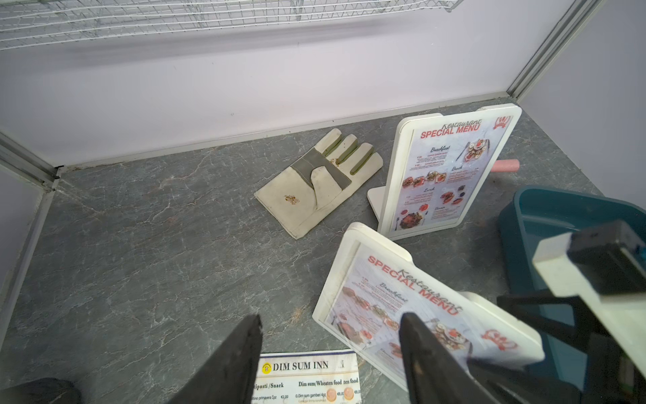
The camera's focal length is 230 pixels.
- lateral correction for the glove @ (x=314, y=185): Left.
- TCP lateral offset to the back holder @ (x=399, y=168): 10 cm to the right.
- the SPECIAL MENU sheet @ (x=411, y=296) lateral position vs fingertips: 7 cm to the right.
- remaining end effector advance to the SPECIAL MENU sheet @ (x=411, y=296): 6 cm.
